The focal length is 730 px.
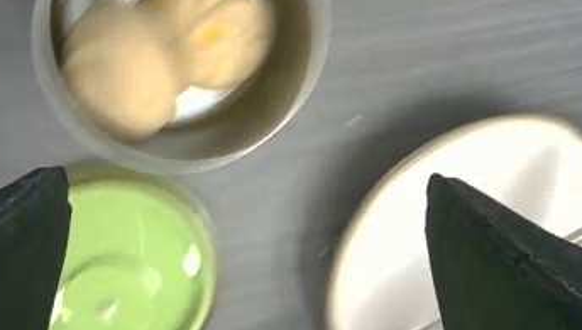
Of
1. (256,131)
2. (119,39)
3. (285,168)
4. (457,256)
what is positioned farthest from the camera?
(285,168)

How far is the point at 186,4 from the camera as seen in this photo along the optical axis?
0.310 metres

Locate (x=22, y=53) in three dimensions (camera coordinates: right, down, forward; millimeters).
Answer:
(-126, -52, 334)

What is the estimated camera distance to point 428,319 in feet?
1.290

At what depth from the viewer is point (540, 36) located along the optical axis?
40.6cm

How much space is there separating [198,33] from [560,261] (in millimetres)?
238

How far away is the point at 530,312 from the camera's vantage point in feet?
0.312

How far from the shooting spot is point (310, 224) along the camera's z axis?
398mm

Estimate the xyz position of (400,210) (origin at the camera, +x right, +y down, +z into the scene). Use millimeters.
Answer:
(54, 22, 373)

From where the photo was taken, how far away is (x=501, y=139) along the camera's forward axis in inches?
14.77

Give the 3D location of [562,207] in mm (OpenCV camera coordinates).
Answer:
(144, 22, 398)

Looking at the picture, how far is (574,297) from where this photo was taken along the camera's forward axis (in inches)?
3.36

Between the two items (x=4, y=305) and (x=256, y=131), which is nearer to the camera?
(x=4, y=305)

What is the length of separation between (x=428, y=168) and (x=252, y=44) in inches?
4.33

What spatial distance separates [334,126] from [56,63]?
15.6 centimetres

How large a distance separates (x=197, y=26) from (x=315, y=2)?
0.052m

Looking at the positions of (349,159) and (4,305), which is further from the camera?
(349,159)

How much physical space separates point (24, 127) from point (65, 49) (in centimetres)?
7.0

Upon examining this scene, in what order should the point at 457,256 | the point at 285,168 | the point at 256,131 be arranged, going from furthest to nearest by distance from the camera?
the point at 285,168
the point at 256,131
the point at 457,256

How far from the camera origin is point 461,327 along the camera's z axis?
0.126 metres

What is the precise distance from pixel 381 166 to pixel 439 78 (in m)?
0.057

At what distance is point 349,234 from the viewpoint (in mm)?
366

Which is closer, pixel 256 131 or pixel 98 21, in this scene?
pixel 98 21
